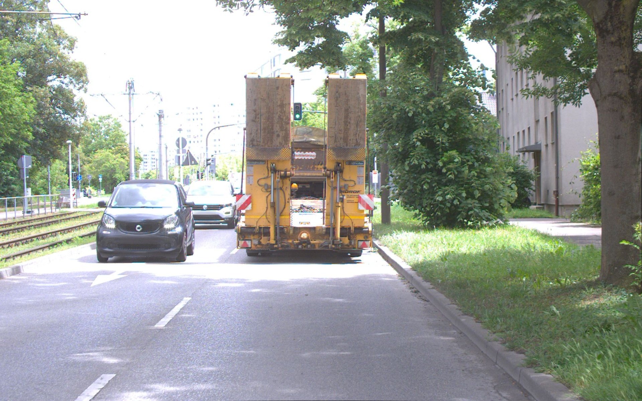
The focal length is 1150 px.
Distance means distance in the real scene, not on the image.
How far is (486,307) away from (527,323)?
1.85 meters

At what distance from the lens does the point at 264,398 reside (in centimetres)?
819

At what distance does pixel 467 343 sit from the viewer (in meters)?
11.0

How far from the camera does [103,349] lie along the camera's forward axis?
10433 mm

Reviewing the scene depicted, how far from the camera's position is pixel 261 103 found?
20637 mm

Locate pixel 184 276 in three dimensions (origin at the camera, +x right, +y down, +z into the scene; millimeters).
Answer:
(-2141, 1259, 18210)

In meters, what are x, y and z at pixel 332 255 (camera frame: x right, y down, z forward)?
(0.28, 1.21, 23.58)

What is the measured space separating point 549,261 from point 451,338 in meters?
5.99

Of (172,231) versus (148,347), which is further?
(172,231)

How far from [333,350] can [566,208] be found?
28.6 m

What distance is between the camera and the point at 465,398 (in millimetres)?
8204

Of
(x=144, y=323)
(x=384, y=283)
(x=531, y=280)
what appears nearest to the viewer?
(x=144, y=323)

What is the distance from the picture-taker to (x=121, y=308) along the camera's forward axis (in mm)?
13760

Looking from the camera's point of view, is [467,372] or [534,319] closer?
[467,372]

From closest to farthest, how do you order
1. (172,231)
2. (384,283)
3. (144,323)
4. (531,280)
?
(144,323), (531,280), (384,283), (172,231)

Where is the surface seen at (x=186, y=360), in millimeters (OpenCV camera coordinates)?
(-1156, 1422, 9999)

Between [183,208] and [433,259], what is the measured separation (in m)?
5.42

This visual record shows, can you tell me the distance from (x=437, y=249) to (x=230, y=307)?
8753 mm

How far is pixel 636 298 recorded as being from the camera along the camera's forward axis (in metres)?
11.9

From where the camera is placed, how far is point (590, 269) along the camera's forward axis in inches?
622

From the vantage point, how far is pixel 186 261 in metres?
21.4

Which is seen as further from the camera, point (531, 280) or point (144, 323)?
point (531, 280)

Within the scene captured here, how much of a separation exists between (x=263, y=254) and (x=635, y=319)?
12778 millimetres
